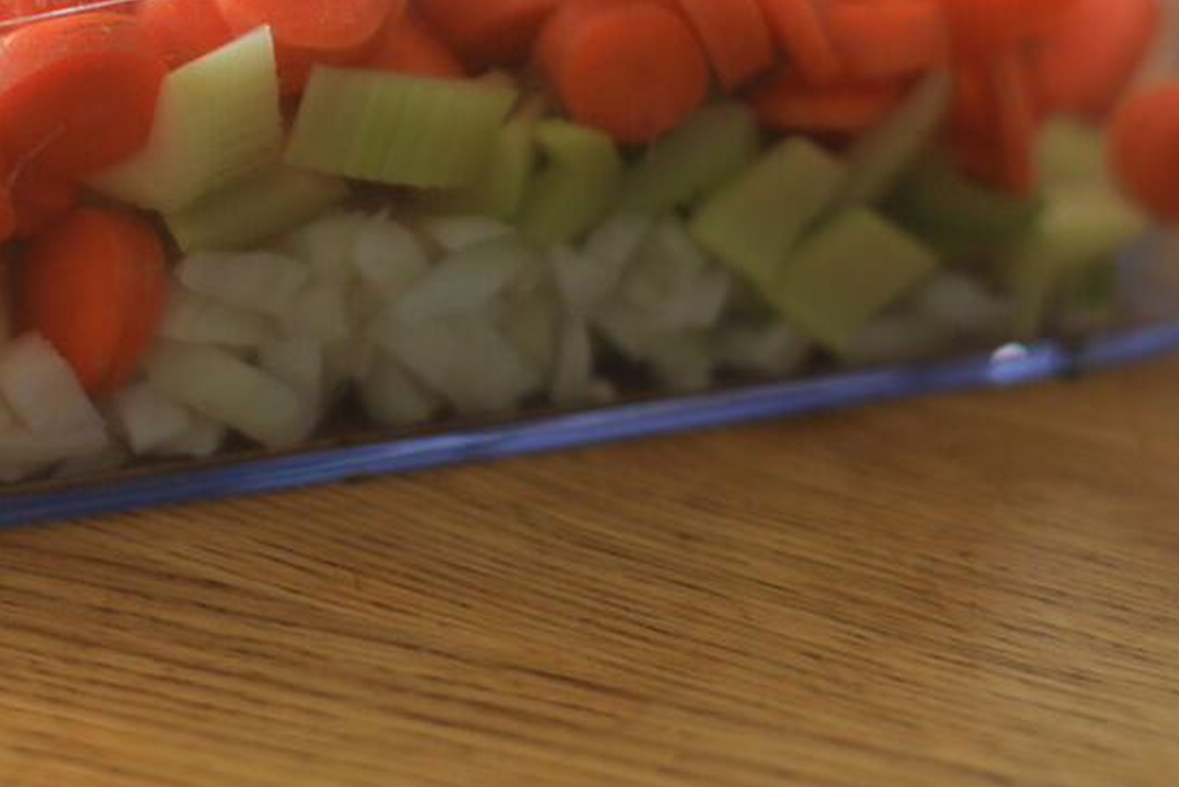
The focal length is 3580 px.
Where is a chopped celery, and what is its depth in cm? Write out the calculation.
Position in the image: (395, 126)
Endpoints: (291, 126), (506, 120)
Apparent size = √((506 - 291)² + (126 - 120)²) = 215 px
Actual size ≈ 2.6 cm
Distance = focal length × actual size / apparent size = 3580 × 2.6 / 215 = 43.3 cm
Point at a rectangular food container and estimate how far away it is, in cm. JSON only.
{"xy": [512, 230], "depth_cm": 44.2}
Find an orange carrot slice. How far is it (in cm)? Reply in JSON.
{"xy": [63, 92], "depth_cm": 41.4}
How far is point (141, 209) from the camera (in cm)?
42.6
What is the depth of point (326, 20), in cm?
42.6
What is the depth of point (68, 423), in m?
0.435
